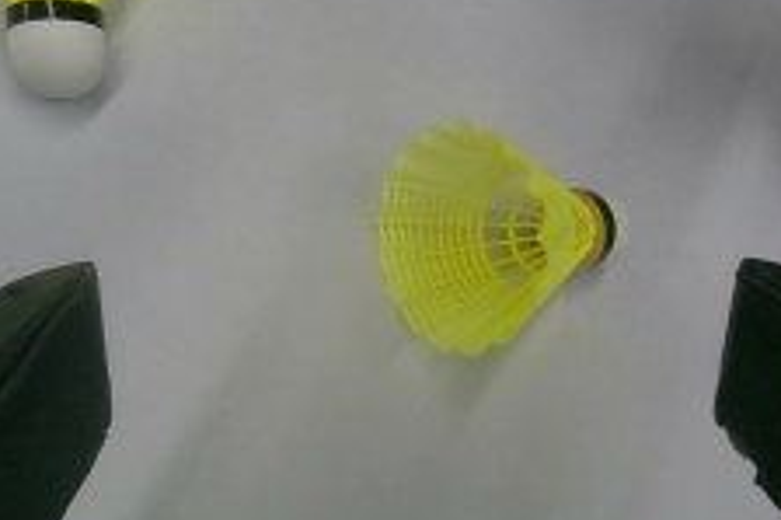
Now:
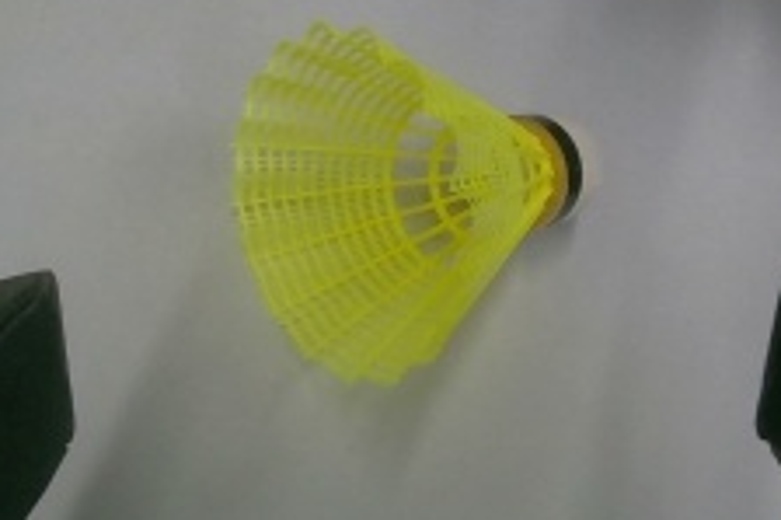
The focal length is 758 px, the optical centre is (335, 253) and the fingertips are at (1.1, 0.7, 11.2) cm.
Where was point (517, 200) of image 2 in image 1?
[570, 249]
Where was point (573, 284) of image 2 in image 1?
[599, 311]
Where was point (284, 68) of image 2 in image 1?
[431, 141]
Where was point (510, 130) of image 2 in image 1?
[572, 202]
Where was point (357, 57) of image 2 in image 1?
[481, 143]
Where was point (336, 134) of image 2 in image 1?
[452, 185]
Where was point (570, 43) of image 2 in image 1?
[620, 137]
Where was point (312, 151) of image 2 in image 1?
[434, 194]
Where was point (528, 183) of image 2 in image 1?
[579, 238]
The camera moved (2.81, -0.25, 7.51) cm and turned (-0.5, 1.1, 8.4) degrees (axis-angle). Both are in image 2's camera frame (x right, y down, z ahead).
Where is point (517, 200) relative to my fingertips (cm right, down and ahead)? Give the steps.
Same point in image 1: (570, 249)
Lens distortion: small
Without the rotation = (570, 249) rotated by (0.5, -1.1, -8.4) degrees = (551, 209)
Parallax in x = 551 - 517 = 34 px
Pixels from centre = 551 - 335 = 216 px
Depth = (focal length * move right - pixels from centre * move ahead) / parallax = (758 * 2.81 - 216 * 7.51) / 34 = (2129.98 - 1622.16) / 34 = 507.82 / 34 = 14.9 cm
Right of the camera = (x - centre x) * depth / focal length = (517 - 335) * 14.9 / 758 = 3.6 cm
Down from the camera = (y - centre y) * depth / focal length = (200 - 253) * 14.9 / 758 = -1.0 cm
From the fingertips = (right, down, depth) - fingertips = (3.6, -1.0, 14.9) - (1.1, 0.7, 11.2) = (2.5, -1.7, 3.7) cm
Would closing now pinch that exact spot? no
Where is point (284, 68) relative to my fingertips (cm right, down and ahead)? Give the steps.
Same point in image 1: (431, 141)
Lens distortion: small
Without the rotation = (431, 141) rotated by (0.5, -1.1, -8.4) degrees = (399, 123)
Parallax in x = 399 - 284 = 115 px
Pixels from centre = 399 - 335 = 64 px
Depth = (focal length * move right - pixels from centre * move ahead) / parallax = (758 * 2.81 - 64 * 7.51) / 115 = (2129.98 - 480.64) / 115 = 1649.34 / 115 = 14.3 cm
Right of the camera = (x - centre x) * depth / focal length = (284 - 335) * 14.3 / 758 = -1.0 cm
Down from the camera = (y - centre y) * depth / focal length = (68 - 253) * 14.3 / 758 = -3.5 cm
From the fingertips = (right, down, depth) - fingertips = (-1.0, -3.5, 14.3) - (1.1, 0.7, 11.2) = (-2.1, -4.2, 3.1) cm
Would closing now pinch that exact spot? no
